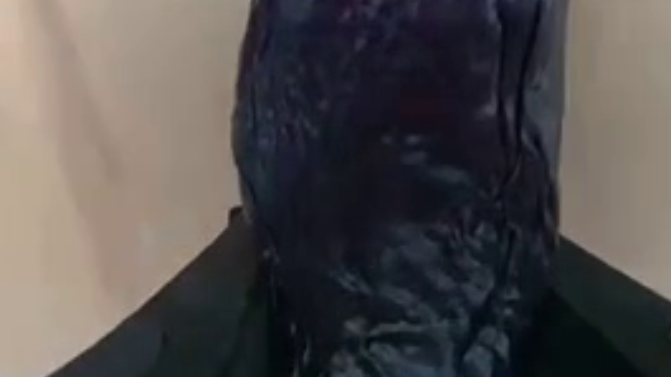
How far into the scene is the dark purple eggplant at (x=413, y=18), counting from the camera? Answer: About 0.076 meters.
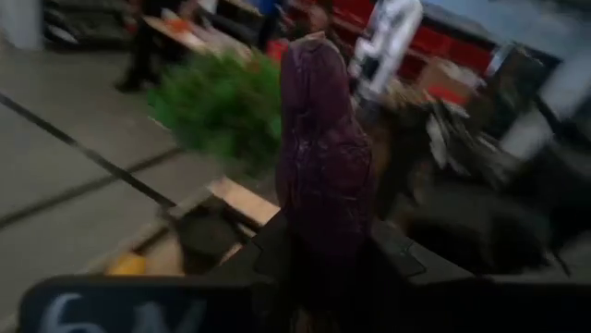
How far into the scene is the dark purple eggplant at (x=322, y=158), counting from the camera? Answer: About 0.073 meters.
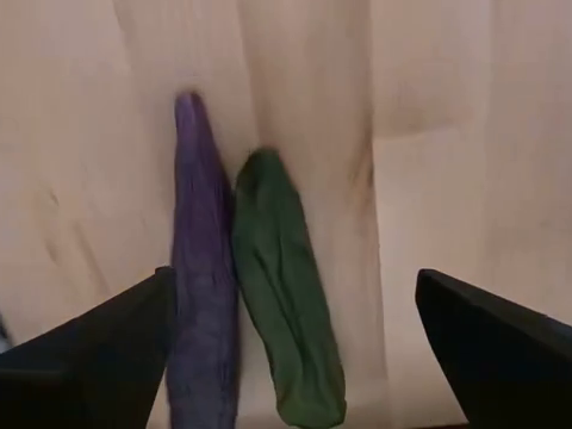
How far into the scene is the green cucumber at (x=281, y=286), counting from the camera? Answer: About 0.166 meters.
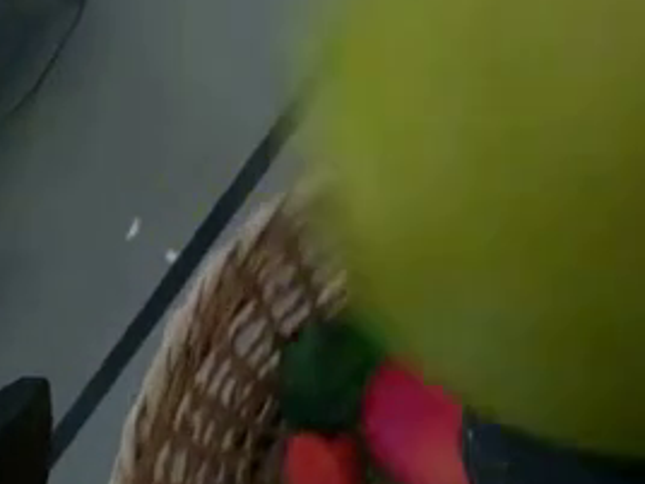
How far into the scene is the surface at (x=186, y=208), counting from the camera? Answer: About 1.849 meters.
